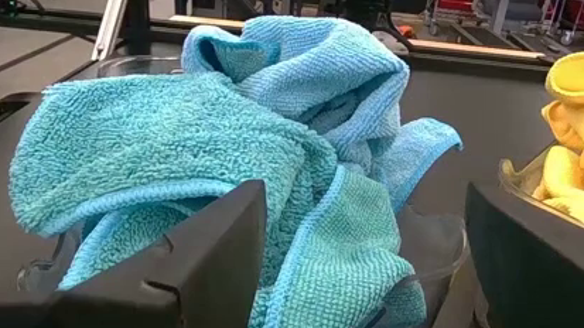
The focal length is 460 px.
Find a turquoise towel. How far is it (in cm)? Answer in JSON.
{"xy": [310, 65], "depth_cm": 21.9}
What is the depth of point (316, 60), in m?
0.219
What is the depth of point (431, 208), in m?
0.398
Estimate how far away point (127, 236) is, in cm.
18.4
